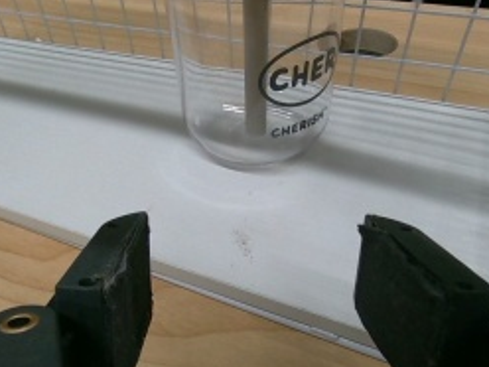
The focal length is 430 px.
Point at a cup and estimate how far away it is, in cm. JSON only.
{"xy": [257, 42], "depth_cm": 15.6}
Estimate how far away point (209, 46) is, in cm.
16.4
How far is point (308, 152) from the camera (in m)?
0.209
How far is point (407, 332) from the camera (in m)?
0.082
